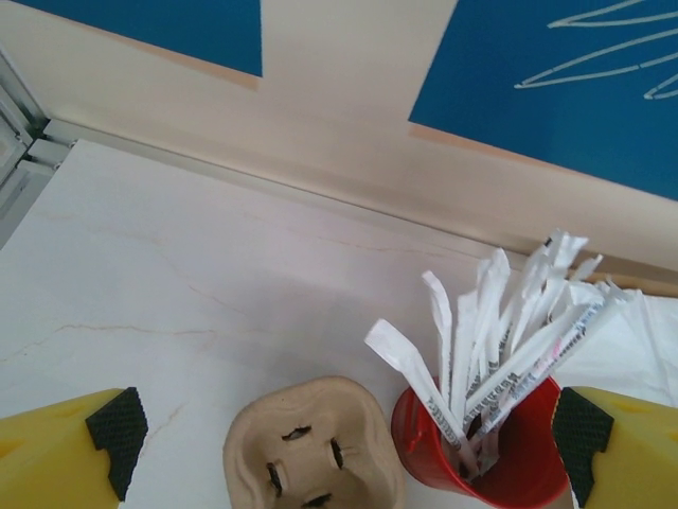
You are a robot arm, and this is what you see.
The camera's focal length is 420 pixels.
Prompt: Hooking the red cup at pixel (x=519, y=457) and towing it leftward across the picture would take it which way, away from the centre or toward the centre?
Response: toward the centre

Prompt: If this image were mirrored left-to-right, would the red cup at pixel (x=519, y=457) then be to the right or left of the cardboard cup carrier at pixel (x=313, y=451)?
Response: left

